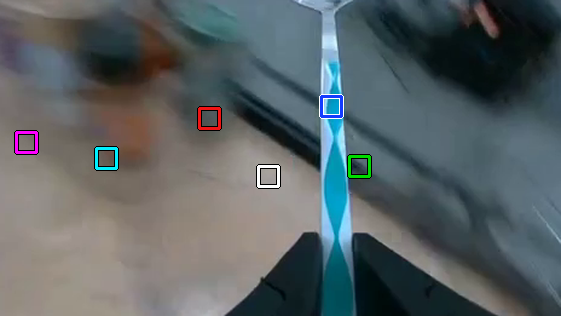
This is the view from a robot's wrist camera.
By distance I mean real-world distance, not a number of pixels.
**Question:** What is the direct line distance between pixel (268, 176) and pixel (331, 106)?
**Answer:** approximately 8.9 inches

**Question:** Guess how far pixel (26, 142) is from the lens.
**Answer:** approximately 12.9 inches

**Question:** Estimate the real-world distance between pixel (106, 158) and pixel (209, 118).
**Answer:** approximately 3.6 inches

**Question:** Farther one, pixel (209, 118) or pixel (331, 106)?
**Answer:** pixel (209, 118)

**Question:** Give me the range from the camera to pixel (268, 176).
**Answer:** approximately 13.9 inches

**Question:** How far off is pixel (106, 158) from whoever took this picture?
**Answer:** approximately 13.1 inches

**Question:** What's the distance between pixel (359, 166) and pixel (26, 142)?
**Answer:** approximately 11.1 inches

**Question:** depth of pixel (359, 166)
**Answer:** approximately 14.2 inches

